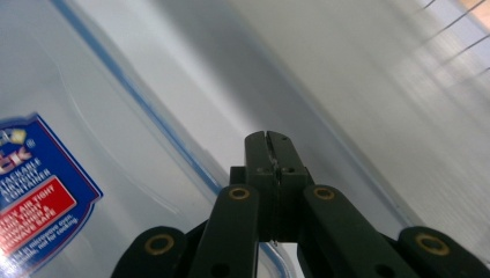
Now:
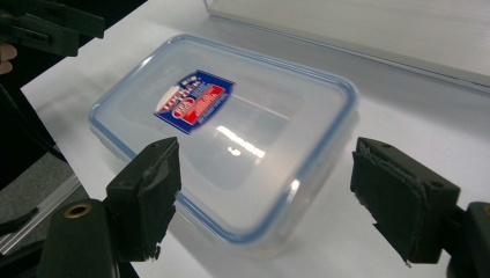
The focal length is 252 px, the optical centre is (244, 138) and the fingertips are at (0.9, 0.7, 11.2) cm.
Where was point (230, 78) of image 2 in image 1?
[94, 174]
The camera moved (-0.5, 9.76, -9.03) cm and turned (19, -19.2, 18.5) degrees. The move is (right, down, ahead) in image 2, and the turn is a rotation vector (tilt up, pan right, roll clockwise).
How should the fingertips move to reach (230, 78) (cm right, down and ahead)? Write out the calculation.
Match in image 1: (94, 174)
Lens distortion: small
With the camera's turn undone = (94, 174) rotated by (-19, 19.2, -18.5) degrees = (212, 290)
Shift in y = 290 - 78 = 212 px
Pixels from centre = 290 - 138 = 152 px
Depth = (focal length * move down - pixels from centre * move ahead) / shift = (252 * 9.76 - 152 * (-9.03)) / 212 = (2459.52 - (-1372.56)) / 212 = 3832.08 / 212 = 18.1 cm
Right of the camera = (x - centre x) * depth / focal length = (230 - 244) * 18.1 / 252 = -1.0 cm
Down from the camera = (y - centre y) * depth / focal length = (78 - 138) * 18.1 / 252 = -4.3 cm
From the fingertips = (right, down, depth) - fingertips = (-1.0, -4.3, 18.1) - (0.9, 0.7, 11.2) = (-1.9, -5.0, 6.9) cm
Between the fingers? no
